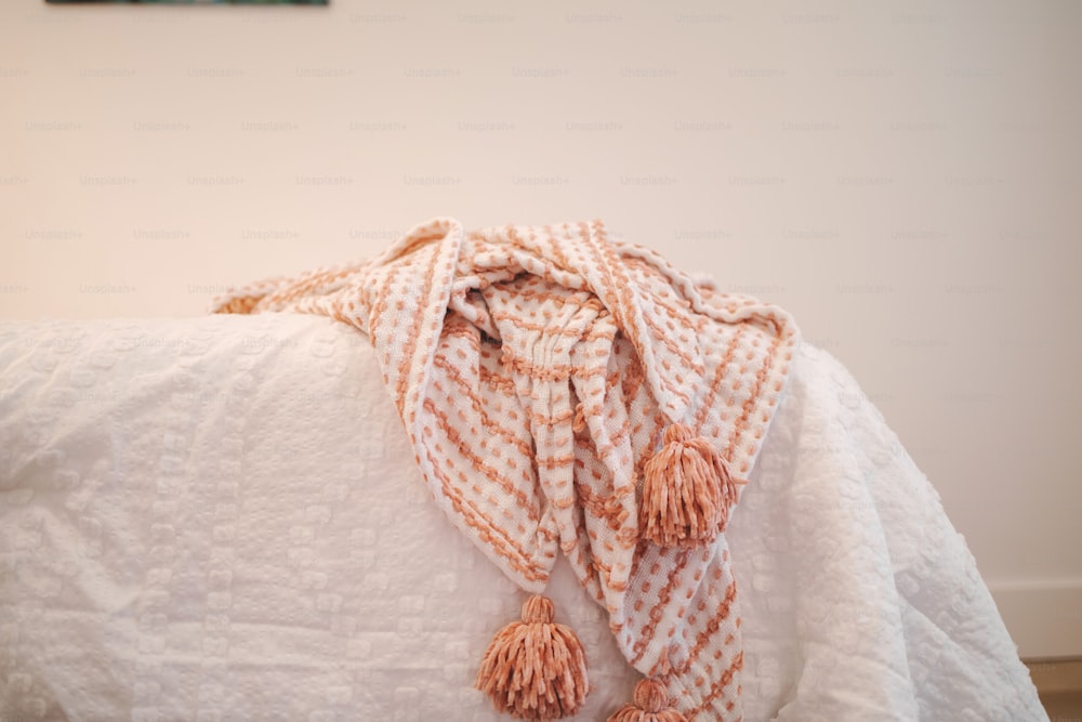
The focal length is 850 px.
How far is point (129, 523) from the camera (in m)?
0.85
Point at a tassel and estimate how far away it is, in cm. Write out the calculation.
Pixel: (686, 491)
Opposite edges: (680, 546), (690, 430)
Size in pixels = sqrt((690 - 680)^2 + (546 - 430)^2) = 116 px
Real size ≈ 11.0 cm
Depth = focal length * real size / size in pixels = 850 * 11.0 / 116 = 80.6 cm
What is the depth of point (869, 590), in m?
0.80
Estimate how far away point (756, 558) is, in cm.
85.6
